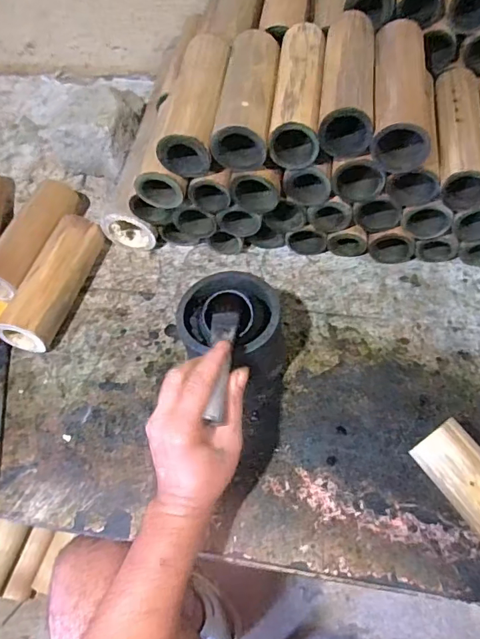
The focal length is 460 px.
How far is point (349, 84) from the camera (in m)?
0.462
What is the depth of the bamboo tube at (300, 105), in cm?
50.8
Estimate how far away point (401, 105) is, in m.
0.464
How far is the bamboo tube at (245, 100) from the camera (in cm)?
50.9
